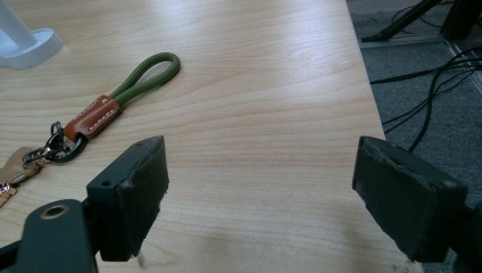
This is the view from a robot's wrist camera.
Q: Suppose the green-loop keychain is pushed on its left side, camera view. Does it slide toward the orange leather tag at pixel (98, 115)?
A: yes
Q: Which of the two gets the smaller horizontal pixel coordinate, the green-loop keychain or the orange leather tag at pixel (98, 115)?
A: the green-loop keychain
